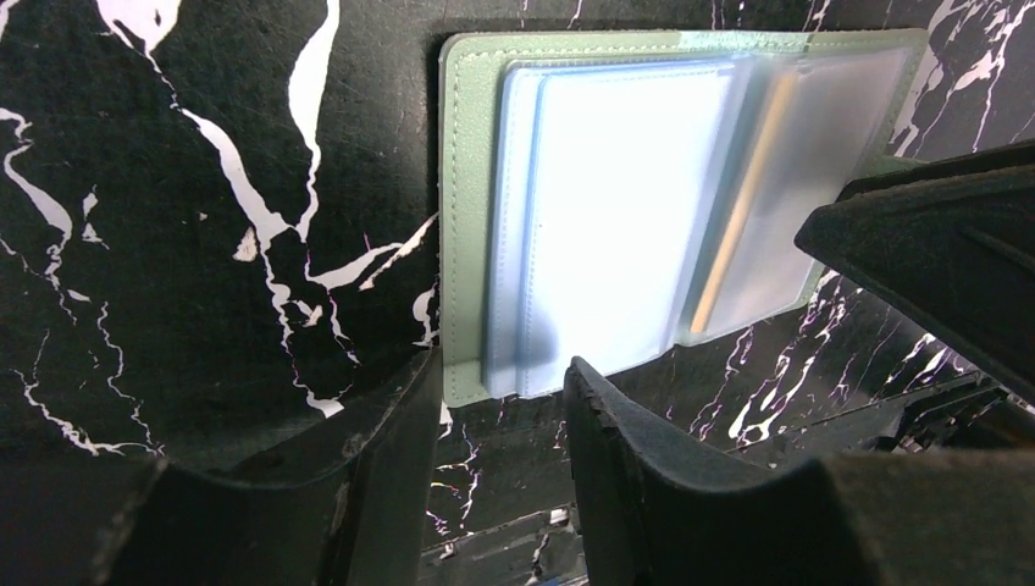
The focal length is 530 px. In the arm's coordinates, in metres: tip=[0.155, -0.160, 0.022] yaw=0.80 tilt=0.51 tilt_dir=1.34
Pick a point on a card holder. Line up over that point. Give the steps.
Card holder: at (464, 220)
Where the gripper would land: (492, 350)
Error right in the image ~ -0.006 m
Error up in the image ~ 0.043 m
Image right, in the arm's axes = (cos(yaw), sin(yaw)) = (cos(0.80), sin(0.80)) = (0.697, 0.717)
Image up, in the arm's axes = (-sin(yaw), cos(yaw)) = (-0.717, 0.697)
Move = error right * image right + error up * image up = -0.006 * (0.697, 0.717) + 0.043 * (-0.717, 0.697) = (-0.035, 0.026) m
Target = tip + move = (0.155, -0.160) + (-0.035, 0.026) = (0.120, -0.134) m
Distance to move = sqrt((-0.035)**2 + 0.026**2) = 0.044 m
Lined up to begin with (within 0.02 m)? 0.044 >= 0.02, so no
